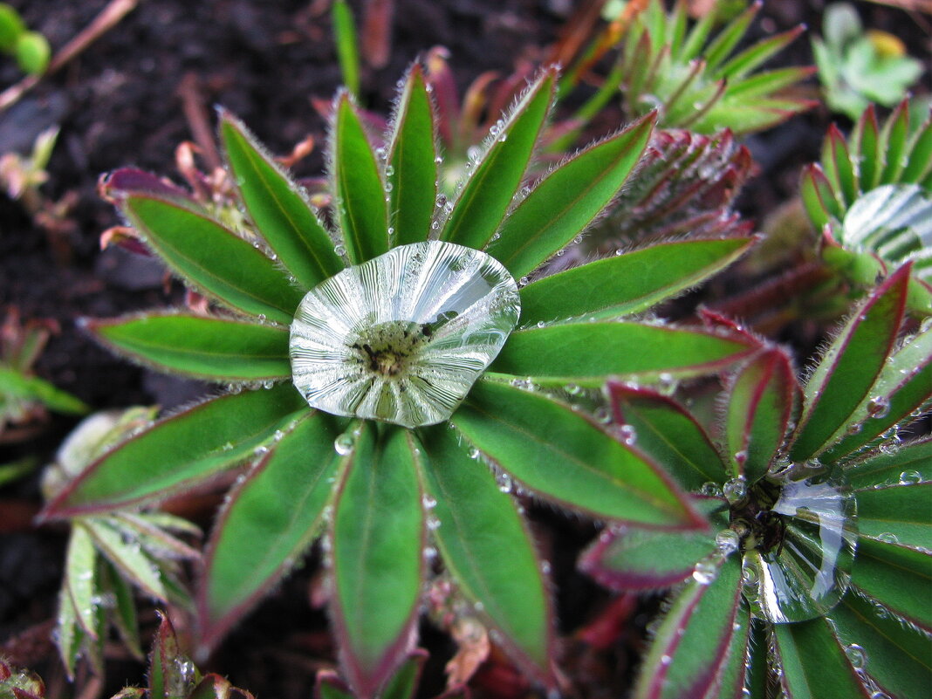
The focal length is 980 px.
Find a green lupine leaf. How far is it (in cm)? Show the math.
Pixel: (614, 352)
Edges: (496, 357), (749, 350)
Span in pixels = √((749 - 496)² + (357 - 350)²) = 253 px
True span ≈ 2.0 cm
Distance = focal length · true span / span in pixels = 980 · 2.0 / 253 = 7.7 cm
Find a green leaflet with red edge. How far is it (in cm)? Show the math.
Pixel: (488, 549)
Edges: (429, 428), (549, 681)
Span in pixels = √((549 - 429)² + (681 - 428)²) = 280 px
True span ≈ 2.2 cm
Distance = focal length · true span / span in pixels = 980 · 2.2 / 280 = 7.7 cm
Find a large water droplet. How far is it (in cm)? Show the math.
Pixel: (401, 333)
Edges: (293, 380), (516, 285)
Span in pixels = √((516 - 293)² + (380 - 285)²) = 242 px
True span ≈ 2.2 cm
Distance = focal length · true span / span in pixels = 980 · 2.2 / 242 = 8.9 cm
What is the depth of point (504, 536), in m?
0.077
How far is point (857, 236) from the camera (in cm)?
10.9
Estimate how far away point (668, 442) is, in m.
0.083
